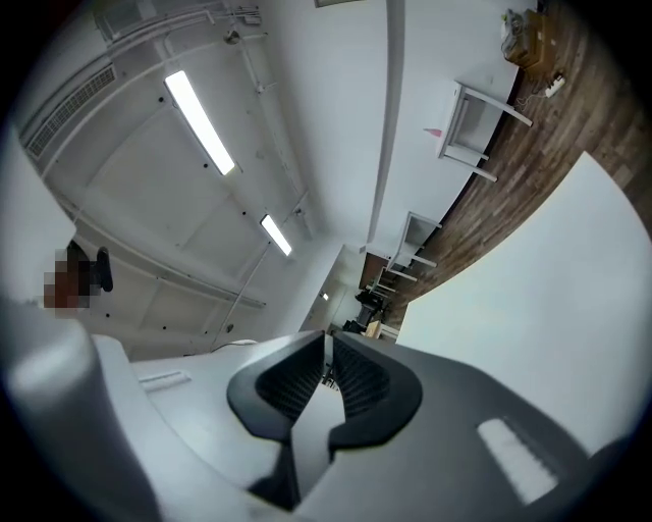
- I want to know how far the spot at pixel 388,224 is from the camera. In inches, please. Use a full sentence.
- From where the picture was taken, the spot at pixel 388,224 is about 120.9 in away.
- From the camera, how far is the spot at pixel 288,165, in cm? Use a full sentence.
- Seen from the camera, the spot at pixel 288,165 lies at a depth of 241.8 cm.
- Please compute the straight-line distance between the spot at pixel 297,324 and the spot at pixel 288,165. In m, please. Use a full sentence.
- The spot at pixel 297,324 and the spot at pixel 288,165 are 3.412 m apart.
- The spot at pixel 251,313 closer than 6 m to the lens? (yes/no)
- yes
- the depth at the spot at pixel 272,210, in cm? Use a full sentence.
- The camera sees the spot at pixel 272,210 at a depth of 282.1 cm.
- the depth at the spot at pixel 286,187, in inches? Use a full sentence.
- The z-distance from the camera to the spot at pixel 286,187 is 112.4 in.
